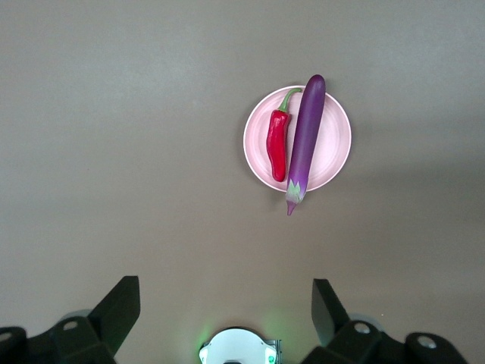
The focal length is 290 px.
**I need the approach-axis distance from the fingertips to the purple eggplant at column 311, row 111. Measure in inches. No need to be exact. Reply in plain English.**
The gripper's remaining advance to be level with the purple eggplant at column 311, row 111 is 14 inches.

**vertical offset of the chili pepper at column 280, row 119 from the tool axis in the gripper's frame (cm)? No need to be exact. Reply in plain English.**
The TCP, moving up or down in the tool frame to center on the chili pepper at column 280, row 119, needs to go 15 centimeters up.

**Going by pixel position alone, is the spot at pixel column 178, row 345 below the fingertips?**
Yes.

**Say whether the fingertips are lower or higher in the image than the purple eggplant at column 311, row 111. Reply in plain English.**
The fingertips are lower in the image.

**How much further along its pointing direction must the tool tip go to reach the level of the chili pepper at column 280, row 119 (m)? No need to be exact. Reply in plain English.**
The chili pepper at column 280, row 119 lies ahead of the gripper tips, along the gripper axis, by 0.37 meters.

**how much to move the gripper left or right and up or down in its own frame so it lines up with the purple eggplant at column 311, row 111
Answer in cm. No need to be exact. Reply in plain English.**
The sideways and vertical offset from the gripper's axis to the purple eggplant at column 311, row 111 is 12 centimeters to the right and 16 centimeters up.

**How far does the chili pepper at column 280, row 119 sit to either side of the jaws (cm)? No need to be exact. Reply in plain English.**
The TCP must translate sideways to align with the chili pepper at column 280, row 119, by 7 centimeters to the right.

